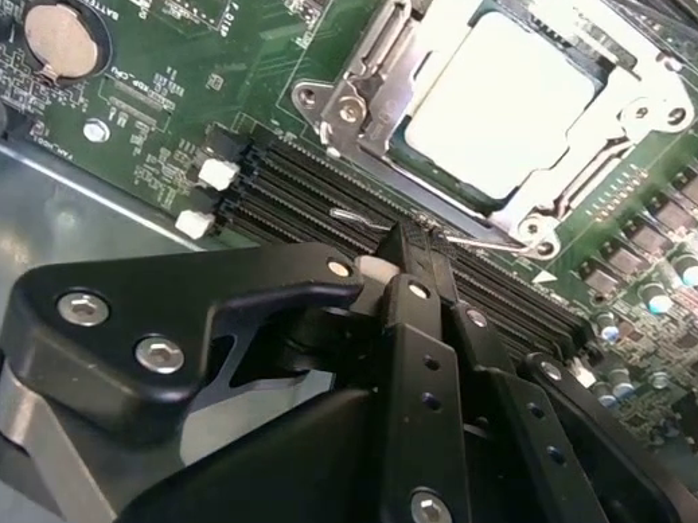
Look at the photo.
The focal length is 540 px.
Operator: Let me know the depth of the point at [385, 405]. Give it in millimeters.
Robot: 78 millimeters
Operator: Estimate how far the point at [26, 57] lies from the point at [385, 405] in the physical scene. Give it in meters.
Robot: 0.156 meters
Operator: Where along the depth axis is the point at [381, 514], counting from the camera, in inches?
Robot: 2.3 inches
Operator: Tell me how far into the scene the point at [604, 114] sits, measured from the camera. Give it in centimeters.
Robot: 14.9 centimeters
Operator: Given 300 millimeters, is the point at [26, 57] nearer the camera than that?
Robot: yes
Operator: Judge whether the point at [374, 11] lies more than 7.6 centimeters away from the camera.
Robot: yes
